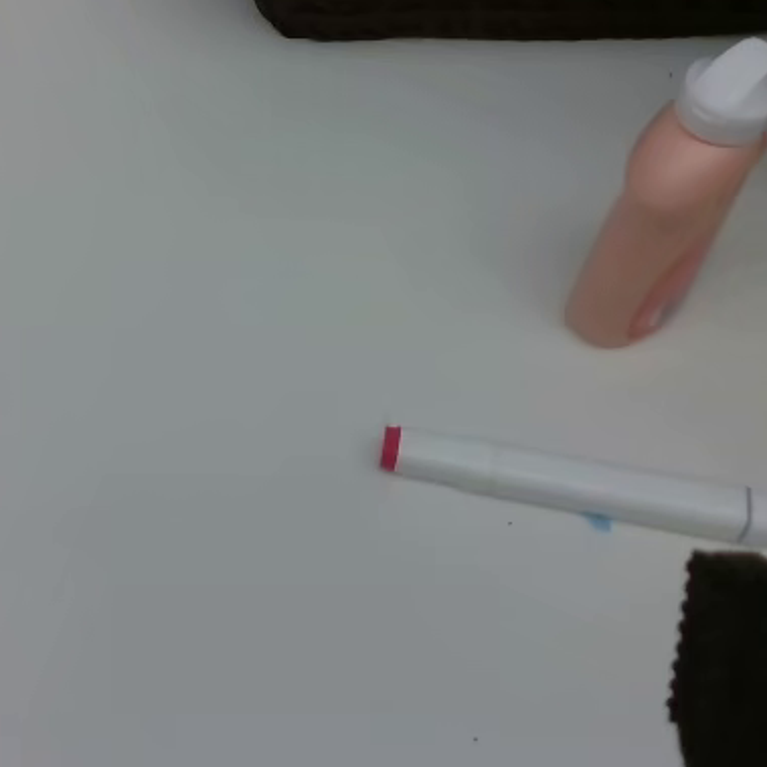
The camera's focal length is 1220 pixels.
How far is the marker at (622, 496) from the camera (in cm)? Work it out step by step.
Physical size ≈ 1.7 cm
Edge pixels: (618, 521), (627, 471)
Size in pixels = √((627 − 618)² + (521 − 471)²) = 51 px
Depth = focal length × physical size / size in pixels = 1220 × 1.7 / 51 = 40.7 cm
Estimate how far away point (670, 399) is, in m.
0.440
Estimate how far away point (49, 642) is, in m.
0.377
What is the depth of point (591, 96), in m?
0.522
